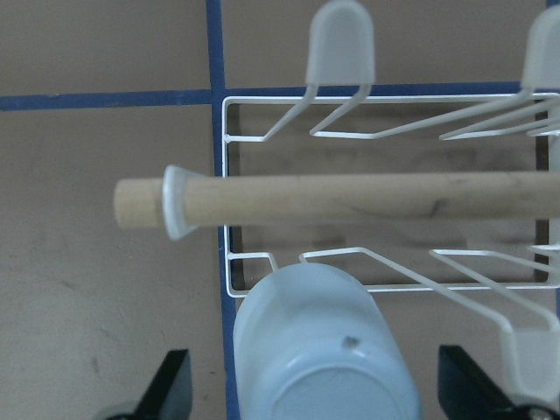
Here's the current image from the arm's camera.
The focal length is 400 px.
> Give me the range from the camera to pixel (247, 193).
10.6 centimeters
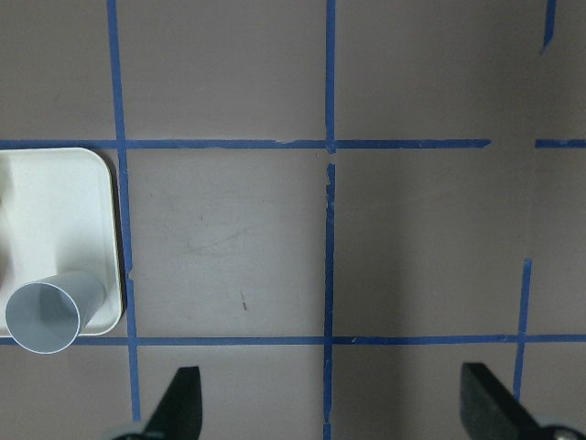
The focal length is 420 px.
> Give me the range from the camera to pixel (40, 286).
47.4 centimeters
